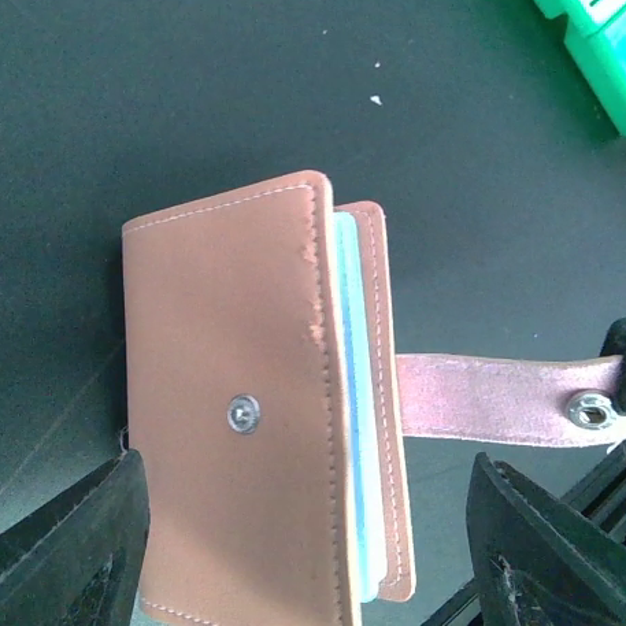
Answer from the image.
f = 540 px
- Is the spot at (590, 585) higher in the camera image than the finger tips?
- No.
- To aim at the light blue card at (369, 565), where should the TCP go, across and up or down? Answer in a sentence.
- In the plane perpendicular to the gripper's axis, the tool must move to align with the light blue card by 13 millimetres to the right and 33 millimetres down.
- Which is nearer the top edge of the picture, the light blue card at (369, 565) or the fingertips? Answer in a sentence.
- The fingertips are closer to the top edge than the light blue card at (369, 565).
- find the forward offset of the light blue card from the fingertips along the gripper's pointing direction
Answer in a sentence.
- The fingertips would come level with the light blue card after a forward move of 10 millimetres.
